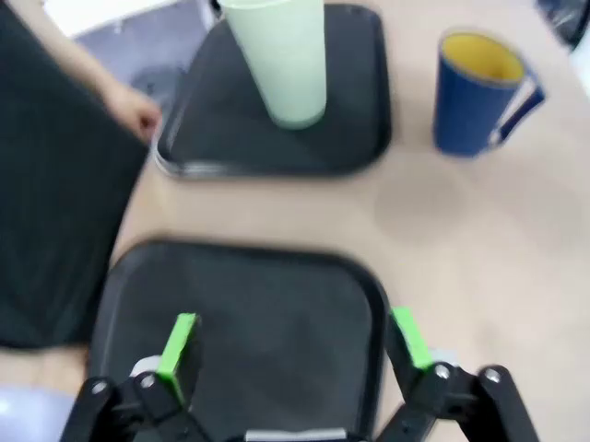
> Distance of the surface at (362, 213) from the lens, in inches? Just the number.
11.7
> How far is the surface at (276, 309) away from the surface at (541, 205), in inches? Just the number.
11.0
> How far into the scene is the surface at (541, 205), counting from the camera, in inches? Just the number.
10.7
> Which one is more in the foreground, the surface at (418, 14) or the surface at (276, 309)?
surface at (276, 309)
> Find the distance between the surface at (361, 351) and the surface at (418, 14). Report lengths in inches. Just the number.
19.2
